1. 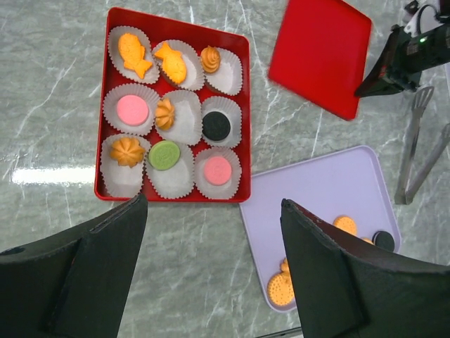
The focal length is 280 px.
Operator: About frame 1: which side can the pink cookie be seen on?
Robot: Left
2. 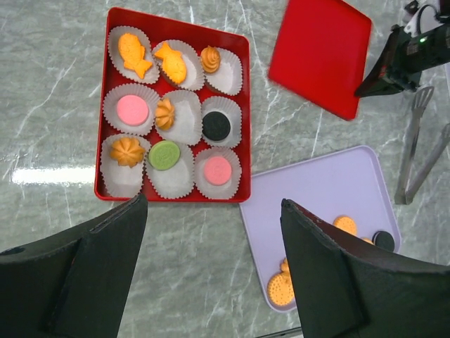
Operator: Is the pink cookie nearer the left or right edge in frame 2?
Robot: Left
